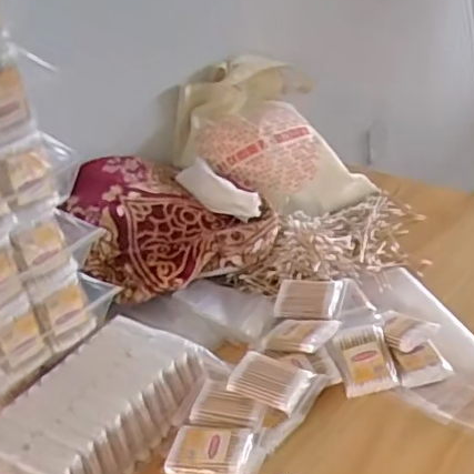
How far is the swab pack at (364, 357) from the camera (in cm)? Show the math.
Endpoints: (351, 326), (374, 394)
Real span ≈ 7.8 cm
Span in the image = √((374 - 351)² + (394 - 326)²) = 72 px
Focal length ≈ 650 px
Depth = focal length · real span / span in the image = 650 · 7.8 / 72 = 70.4 cm
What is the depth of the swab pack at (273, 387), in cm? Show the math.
Endpoints: (234, 367), (305, 395)
Real span ≈ 7.9 cm
Span in the image = √((305 - 234)² + (395 - 367)²) = 76 px
Depth = focal length · real span / span in the image = 650 · 7.9 / 76 = 67.6 cm
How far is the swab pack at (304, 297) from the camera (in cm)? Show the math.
Endpoints: (274, 300), (341, 300)
Real span ≈ 8.3 cm
Span in the image = 341 - 274 = 67 px
Depth = focal length · real span / span in the image = 650 · 8.3 / 67 = 80.5 cm
